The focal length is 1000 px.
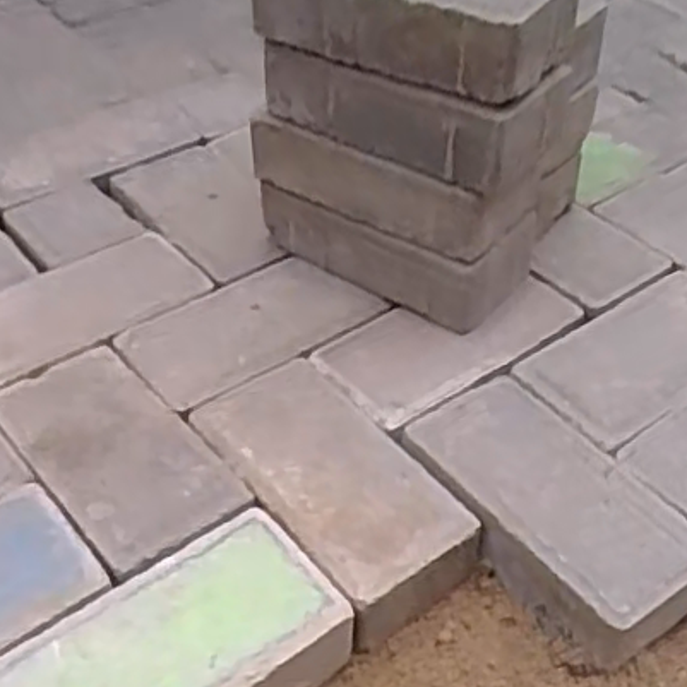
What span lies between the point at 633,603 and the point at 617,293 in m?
0.30

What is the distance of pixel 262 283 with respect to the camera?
0.85 metres

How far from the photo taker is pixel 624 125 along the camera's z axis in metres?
1.01

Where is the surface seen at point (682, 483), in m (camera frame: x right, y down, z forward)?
(0.233, 0.096, 0.671)

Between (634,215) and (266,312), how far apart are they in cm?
34.9

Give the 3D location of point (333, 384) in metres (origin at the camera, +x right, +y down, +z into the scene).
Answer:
(-0.008, 0.031, 0.752)

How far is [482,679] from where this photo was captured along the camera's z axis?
2.040 feet

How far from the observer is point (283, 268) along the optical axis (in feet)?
2.82

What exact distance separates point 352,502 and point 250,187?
347 millimetres

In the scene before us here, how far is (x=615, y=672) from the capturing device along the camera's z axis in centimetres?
61.6

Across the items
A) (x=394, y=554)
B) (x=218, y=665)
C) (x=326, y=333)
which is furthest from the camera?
(x=326, y=333)

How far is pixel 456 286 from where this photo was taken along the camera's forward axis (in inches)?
30.20

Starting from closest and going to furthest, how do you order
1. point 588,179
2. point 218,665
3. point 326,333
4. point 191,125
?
point 218,665 < point 326,333 < point 588,179 < point 191,125

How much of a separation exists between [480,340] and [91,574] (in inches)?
13.39

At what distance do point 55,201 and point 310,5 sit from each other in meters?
0.35

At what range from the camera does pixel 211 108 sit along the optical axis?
1.04 metres

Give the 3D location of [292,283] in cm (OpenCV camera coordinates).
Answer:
(-4.3, -5.0, 84.6)

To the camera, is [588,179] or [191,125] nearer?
[588,179]

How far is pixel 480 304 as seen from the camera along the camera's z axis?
30.65 inches

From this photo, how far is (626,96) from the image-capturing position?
1.05 metres

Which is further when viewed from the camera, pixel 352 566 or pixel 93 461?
pixel 93 461

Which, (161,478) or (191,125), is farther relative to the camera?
(191,125)

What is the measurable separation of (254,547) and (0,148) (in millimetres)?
585
